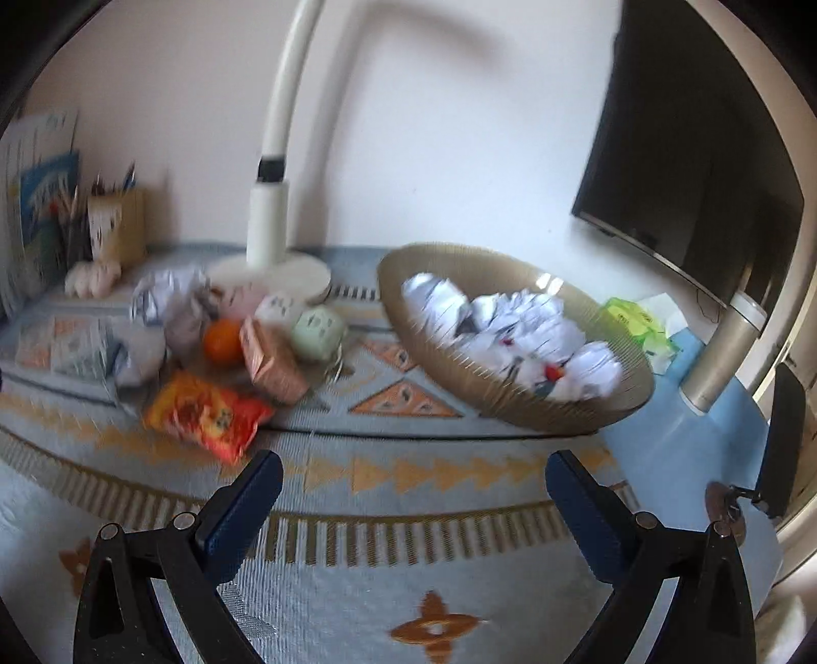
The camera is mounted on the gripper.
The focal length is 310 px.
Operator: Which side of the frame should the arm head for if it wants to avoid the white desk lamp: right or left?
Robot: right
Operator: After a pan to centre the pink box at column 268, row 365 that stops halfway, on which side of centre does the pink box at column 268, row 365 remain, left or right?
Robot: left
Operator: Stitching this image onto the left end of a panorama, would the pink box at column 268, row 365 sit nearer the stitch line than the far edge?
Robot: no
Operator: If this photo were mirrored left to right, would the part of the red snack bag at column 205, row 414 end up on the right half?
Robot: yes
